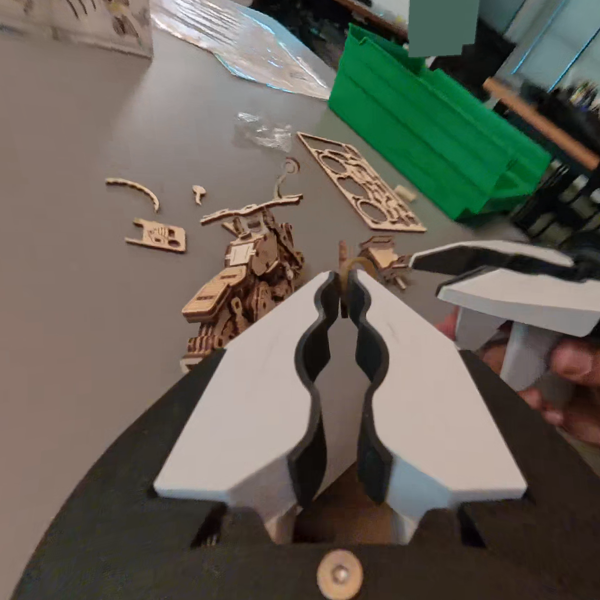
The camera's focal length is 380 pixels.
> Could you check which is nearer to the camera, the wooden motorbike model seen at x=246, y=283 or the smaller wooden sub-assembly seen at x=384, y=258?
The wooden motorbike model
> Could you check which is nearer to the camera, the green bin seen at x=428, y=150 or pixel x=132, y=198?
Pixel x=132, y=198
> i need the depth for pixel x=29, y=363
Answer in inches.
Approximately 6.8 inches
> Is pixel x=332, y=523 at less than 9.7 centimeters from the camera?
Nope
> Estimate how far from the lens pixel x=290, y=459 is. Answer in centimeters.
Approximately 6.8 centimeters
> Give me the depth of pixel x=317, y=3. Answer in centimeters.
Approximately 219.6 centimeters
